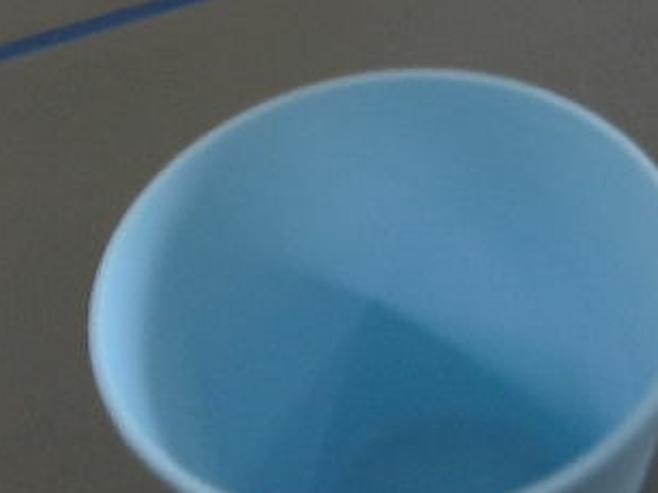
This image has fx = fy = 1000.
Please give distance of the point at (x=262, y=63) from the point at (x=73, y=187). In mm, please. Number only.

63

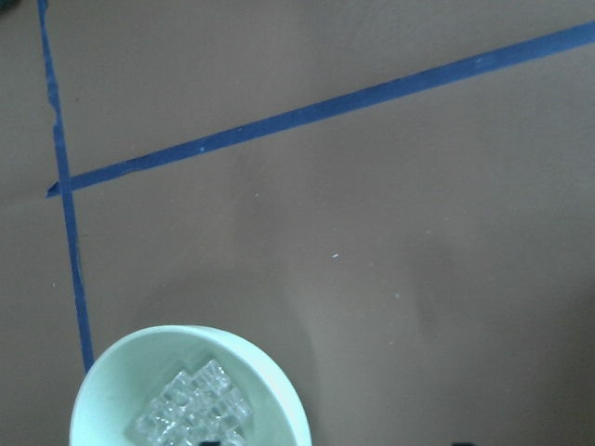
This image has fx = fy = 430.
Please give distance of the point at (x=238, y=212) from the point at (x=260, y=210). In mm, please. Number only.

15

